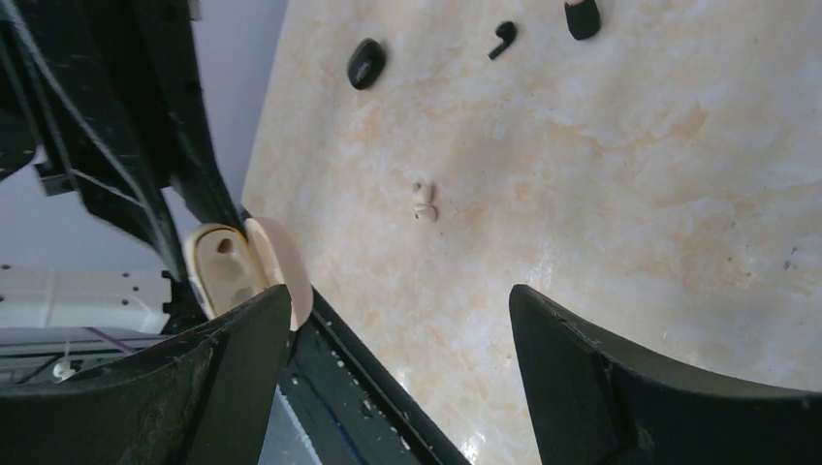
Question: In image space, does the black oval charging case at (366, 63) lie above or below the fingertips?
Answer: above

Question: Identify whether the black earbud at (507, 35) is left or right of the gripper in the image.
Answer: right

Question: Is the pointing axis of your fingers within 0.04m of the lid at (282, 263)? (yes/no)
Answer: no

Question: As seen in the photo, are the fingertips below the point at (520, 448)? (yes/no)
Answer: no

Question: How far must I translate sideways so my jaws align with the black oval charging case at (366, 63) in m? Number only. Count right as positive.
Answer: -0.044

